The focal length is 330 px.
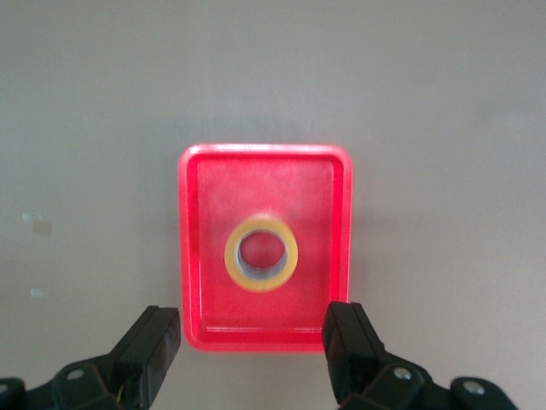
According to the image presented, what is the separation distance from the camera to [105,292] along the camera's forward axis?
1.834ft

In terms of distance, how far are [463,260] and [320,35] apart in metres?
0.430

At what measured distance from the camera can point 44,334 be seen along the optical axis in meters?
0.570

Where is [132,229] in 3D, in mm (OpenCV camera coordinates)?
(-236, 38, 545)

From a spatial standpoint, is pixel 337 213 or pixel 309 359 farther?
pixel 309 359

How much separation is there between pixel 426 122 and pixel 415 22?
0.151m

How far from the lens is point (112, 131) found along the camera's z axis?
525 millimetres

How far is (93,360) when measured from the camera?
128mm

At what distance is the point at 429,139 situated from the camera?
1.705 ft

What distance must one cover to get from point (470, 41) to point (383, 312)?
0.450 metres

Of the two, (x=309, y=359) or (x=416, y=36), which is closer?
(x=416, y=36)

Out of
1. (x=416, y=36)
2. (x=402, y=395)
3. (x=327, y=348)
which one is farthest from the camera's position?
(x=416, y=36)

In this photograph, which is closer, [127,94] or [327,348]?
[327,348]

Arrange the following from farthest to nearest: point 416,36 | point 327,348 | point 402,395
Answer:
point 416,36 > point 327,348 > point 402,395

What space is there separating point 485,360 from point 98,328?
0.673 meters

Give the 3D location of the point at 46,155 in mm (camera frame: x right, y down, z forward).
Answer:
(-371, -82, 531)

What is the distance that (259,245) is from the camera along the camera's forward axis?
54.4 cm

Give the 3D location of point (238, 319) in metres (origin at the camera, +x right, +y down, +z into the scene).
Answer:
(-0.062, 0.193, 0.560)

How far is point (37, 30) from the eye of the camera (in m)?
0.507

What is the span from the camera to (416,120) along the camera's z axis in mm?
516

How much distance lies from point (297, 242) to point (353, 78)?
0.273 meters

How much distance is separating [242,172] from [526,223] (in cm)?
47.0

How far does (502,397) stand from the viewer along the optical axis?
10.2 cm
